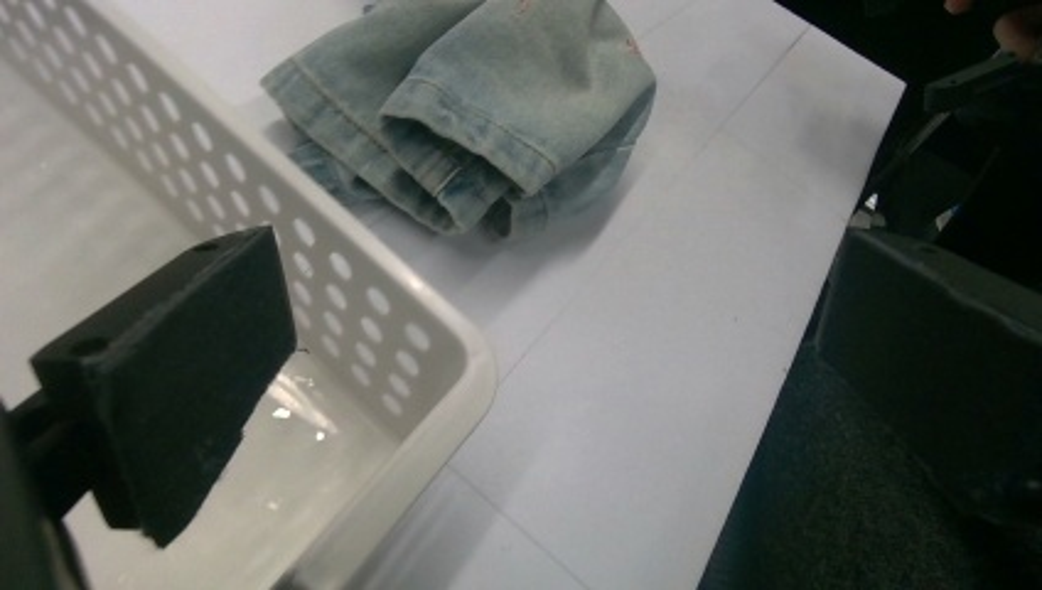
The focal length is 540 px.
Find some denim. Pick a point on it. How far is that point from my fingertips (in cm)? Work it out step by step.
Where the fingertips would meet: at (544, 272), depth ≈ 10.8 cm
Denim: at (465, 104), depth ≈ 20.9 cm
Ahead = object depth - fingertip depth = 20.9 - 10.8 = 10.1 cm
Right of the fingertips ≈ -2.7 cm
Down from the fingertips ≈ -7.0 cm
Distance = sqrt(ahead^2 + right^2 + down^2) = sqrt(10.1^2 + (-2.7)^2 + (-7.0)^2) = 12.6 cm
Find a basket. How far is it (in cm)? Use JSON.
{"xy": [138, 173], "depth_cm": 21.3}
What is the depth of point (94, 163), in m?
0.218
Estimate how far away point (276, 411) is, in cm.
19.0
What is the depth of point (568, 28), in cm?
23.0
